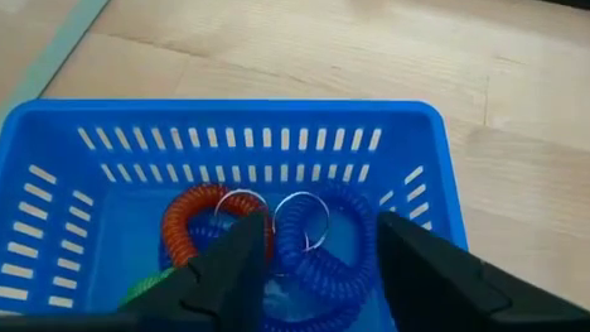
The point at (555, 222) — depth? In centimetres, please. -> The point at (555, 222) lies at roughly 19.1 cm from the camera.
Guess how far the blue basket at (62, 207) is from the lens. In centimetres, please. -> From where the picture was taken, the blue basket at (62, 207) is about 15.7 cm away.
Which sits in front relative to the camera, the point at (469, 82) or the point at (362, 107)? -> Looking at the point at (469, 82) and the point at (362, 107), what sits nearer the lens is the point at (362, 107).
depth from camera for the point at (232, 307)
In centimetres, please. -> The z-distance from the camera to the point at (232, 307) is 6.8 cm.
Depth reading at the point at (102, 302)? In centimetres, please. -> Relative to the camera, the point at (102, 302) sits at a depth of 16.6 cm.
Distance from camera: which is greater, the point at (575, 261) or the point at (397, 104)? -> Out of the point at (575, 261) and the point at (397, 104), the one further from the camera is the point at (575, 261).
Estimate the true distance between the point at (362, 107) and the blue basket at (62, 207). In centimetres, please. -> The segment joining the point at (362, 107) and the blue basket at (62, 207) has a length of 12.1 cm.
